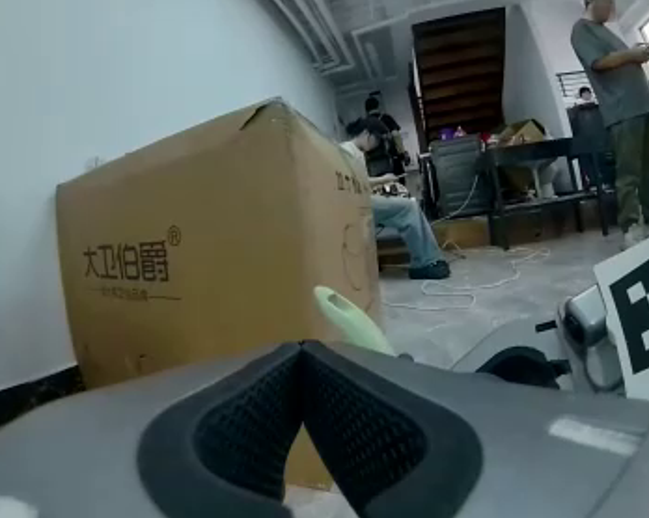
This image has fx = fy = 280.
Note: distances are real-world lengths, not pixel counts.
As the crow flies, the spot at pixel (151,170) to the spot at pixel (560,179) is 3.41 m.
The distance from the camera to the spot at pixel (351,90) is 4.02 m.
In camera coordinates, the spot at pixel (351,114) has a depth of 4.09 m.
